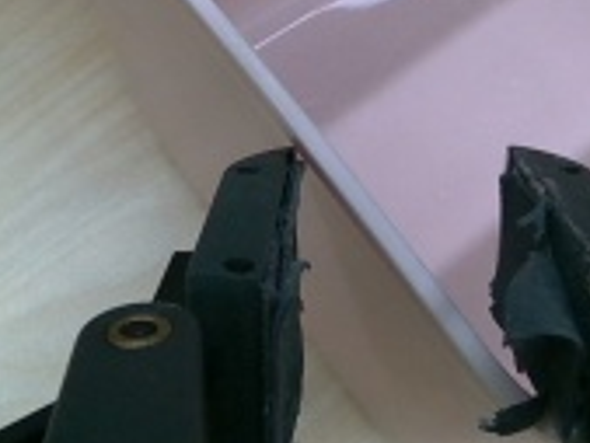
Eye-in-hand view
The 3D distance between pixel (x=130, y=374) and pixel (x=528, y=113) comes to 20.2 centimeters.
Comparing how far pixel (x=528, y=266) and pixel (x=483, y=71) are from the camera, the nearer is pixel (x=528, y=266).
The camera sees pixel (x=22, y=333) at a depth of 21.6 centimeters.
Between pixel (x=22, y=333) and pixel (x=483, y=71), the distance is 16.1 centimeters.
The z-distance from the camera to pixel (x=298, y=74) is 24.2 centimeters.
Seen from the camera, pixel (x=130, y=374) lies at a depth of 6.5 centimeters.
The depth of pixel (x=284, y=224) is 8.6 centimeters.
